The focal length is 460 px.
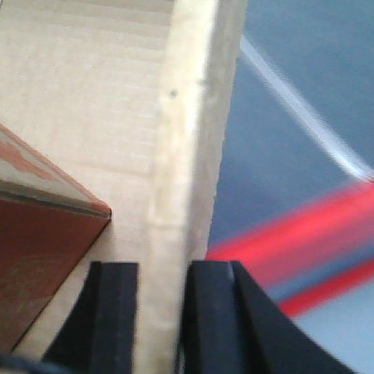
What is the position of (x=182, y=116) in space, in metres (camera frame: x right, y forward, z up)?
(-0.001, 0.108, 0.017)

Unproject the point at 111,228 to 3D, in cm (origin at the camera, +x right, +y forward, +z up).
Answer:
(-4.3, 25.9, -2.3)

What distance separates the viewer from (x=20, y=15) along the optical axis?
0.977 ft

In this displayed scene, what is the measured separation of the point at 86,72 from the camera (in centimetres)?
28.7

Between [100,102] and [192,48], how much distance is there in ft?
0.593

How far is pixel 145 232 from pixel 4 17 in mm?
255

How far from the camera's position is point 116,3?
0.289 metres

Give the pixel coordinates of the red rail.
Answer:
(352, 223)

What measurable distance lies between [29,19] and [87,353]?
271 millimetres

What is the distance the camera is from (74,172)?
0.896 feet

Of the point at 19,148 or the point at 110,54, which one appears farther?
the point at 110,54

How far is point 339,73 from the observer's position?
0.650 metres

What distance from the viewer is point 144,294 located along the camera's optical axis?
101mm

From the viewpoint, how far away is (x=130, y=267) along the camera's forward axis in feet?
0.331

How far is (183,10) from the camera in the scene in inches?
4.50

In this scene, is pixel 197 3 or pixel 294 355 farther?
pixel 197 3

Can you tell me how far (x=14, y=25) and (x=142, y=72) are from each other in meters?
0.095

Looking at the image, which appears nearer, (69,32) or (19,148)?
(19,148)
